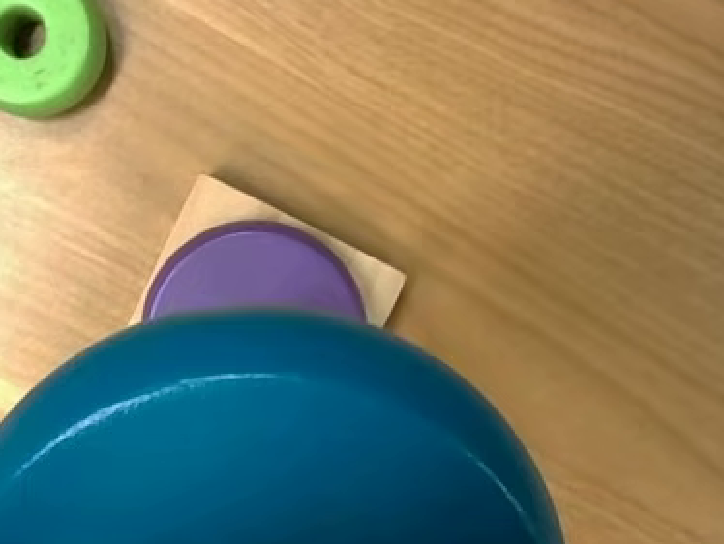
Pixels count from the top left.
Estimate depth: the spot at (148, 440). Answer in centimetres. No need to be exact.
The camera is 7 cm from the spot at (148, 440).
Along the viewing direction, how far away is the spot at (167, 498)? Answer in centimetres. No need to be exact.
Somewhere near 7 cm.
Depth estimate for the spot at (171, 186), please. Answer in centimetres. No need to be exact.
Somewhere near 28 cm.
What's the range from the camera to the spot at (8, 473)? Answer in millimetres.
About 67 mm.
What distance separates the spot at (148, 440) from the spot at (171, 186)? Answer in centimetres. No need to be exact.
About 22 cm, straight-line.
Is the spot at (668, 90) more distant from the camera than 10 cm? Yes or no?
yes
